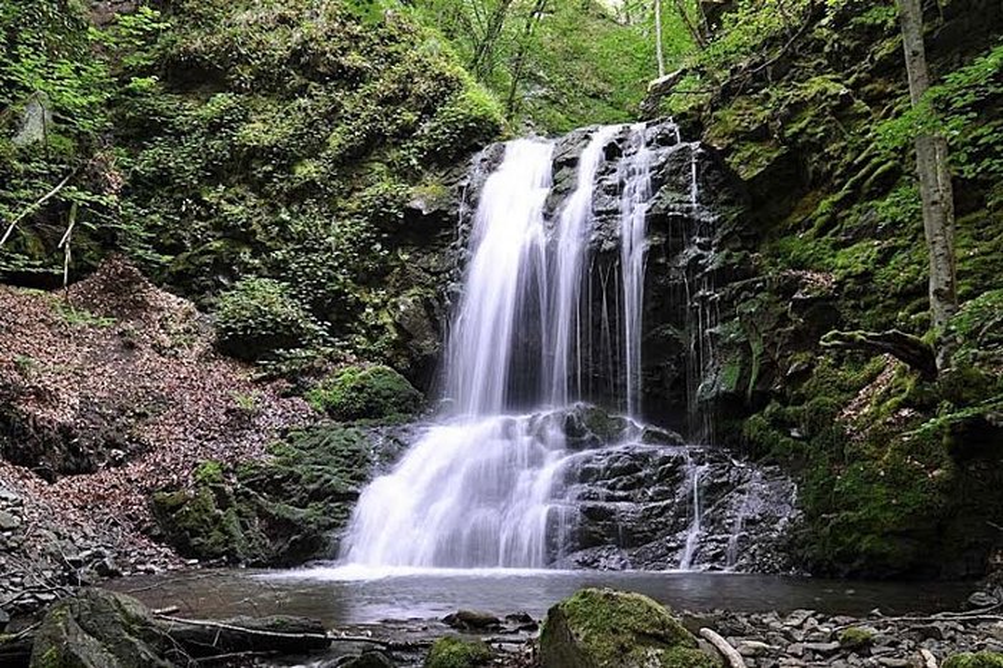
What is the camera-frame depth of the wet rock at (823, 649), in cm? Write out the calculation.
Edges: (804, 648), (840, 648)
Physical size across the line of sight: about 20.6 cm
Size in the image = 840 - 804 = 36 px
Focal length: about 780 px
Distance from the camera = focal length * physical size / size in the image = 780 * 20.6 / 36 = 446.3 cm
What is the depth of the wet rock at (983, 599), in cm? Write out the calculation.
Edges: (967, 600), (1002, 600)
Physical size across the line of sight: about 26.6 cm
Size in the image = 1002 - 967 = 35 px
Distance from the camera = focal length * physical size / size in the image = 780 * 26.6 / 35 = 592.8 cm
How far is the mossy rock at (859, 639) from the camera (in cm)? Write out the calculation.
Edges: (837, 638), (876, 638)
Physical size across the line of sight: about 22.5 cm
Size in the image = 876 - 837 = 39 px
Distance from the camera = focal length * physical size / size in the image = 780 * 22.5 / 39 = 450.0 cm
